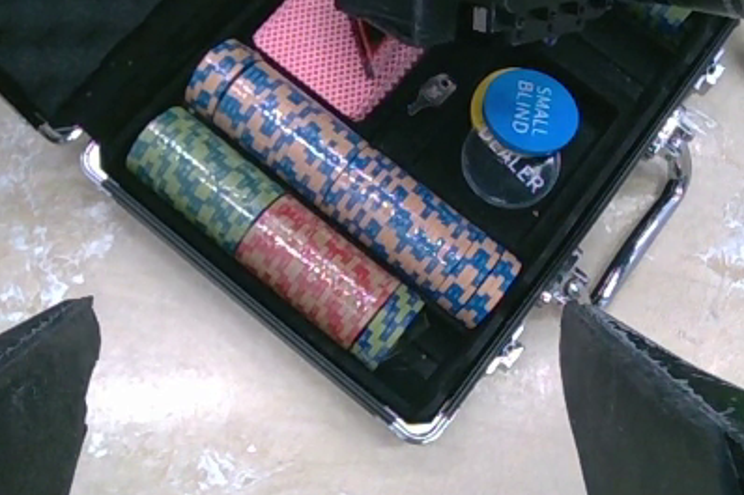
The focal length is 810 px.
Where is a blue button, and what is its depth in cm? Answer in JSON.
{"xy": [531, 109], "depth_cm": 40.8}
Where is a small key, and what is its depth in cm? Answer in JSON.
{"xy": [438, 86], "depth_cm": 42.3}
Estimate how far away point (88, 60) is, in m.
0.371
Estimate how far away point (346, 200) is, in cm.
36.7
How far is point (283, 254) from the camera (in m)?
0.356
